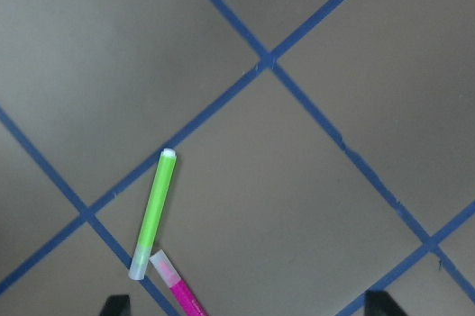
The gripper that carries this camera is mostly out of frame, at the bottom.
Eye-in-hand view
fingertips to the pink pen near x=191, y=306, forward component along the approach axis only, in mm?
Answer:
It's 241 mm.
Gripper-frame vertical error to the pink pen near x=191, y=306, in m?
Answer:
Move 0.118 m down.
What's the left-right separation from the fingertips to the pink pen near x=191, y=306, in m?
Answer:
Something like 0.035 m to the left.
